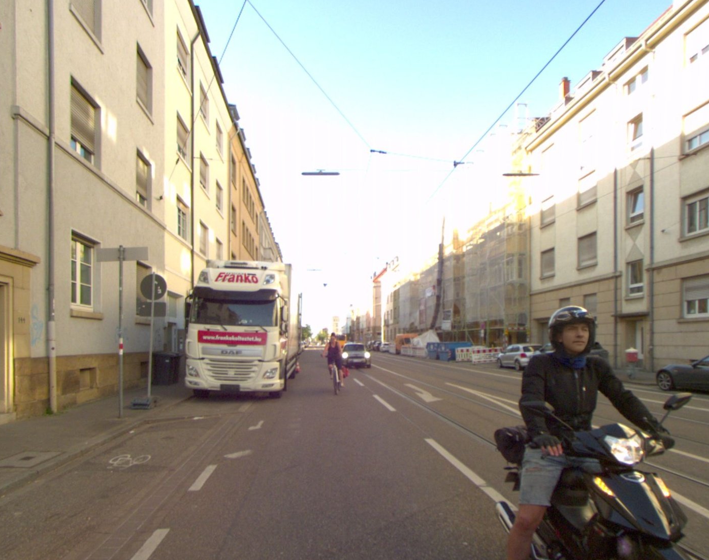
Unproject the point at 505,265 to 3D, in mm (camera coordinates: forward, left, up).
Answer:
(31984, -9968, 802)

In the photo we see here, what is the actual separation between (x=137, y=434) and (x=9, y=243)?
4.01 meters

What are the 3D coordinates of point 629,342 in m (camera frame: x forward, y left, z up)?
(22.19, -12.86, -3.08)

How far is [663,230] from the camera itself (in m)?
20.7

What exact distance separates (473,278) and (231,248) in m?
19.3

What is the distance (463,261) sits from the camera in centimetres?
4625

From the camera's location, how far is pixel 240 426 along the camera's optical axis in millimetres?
8757

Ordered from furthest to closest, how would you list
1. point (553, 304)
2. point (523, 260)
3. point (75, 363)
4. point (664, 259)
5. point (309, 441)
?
point (523, 260)
point (553, 304)
point (664, 259)
point (75, 363)
point (309, 441)

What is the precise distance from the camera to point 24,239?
8.33 m

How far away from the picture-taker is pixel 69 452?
20.5 ft

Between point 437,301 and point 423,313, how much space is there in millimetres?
6186

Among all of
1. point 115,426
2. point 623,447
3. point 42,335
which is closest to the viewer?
point 623,447

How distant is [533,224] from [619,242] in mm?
9295

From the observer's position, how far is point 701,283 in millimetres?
18601

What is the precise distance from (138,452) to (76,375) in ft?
14.5

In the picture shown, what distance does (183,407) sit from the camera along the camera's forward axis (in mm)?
10994

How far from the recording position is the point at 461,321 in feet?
151

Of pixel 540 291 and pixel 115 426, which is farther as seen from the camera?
pixel 540 291

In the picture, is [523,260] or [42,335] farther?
[523,260]

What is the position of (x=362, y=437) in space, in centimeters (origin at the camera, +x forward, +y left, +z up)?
(765, -13, -271)

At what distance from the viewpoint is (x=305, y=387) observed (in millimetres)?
16110

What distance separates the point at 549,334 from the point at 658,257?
10.9m

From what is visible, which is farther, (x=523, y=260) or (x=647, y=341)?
(x=523, y=260)
